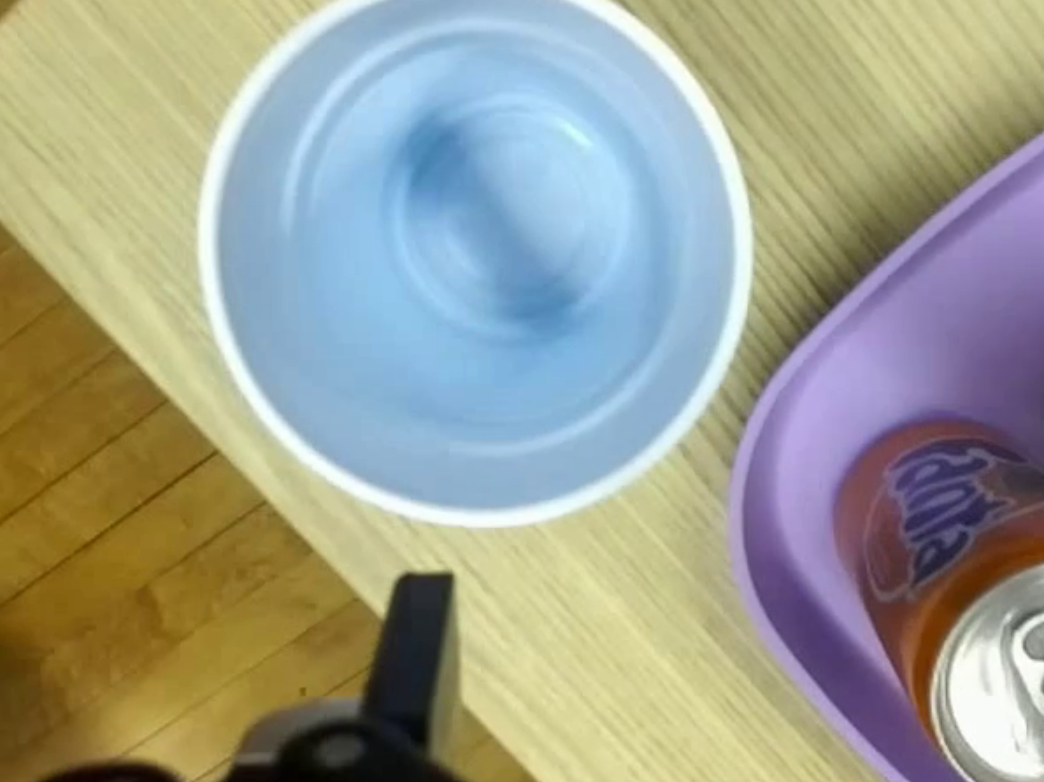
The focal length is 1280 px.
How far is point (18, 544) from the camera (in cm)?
113.0
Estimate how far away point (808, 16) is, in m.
0.314
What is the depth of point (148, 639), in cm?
115.2
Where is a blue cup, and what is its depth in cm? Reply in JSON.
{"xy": [483, 239], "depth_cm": 32.8}
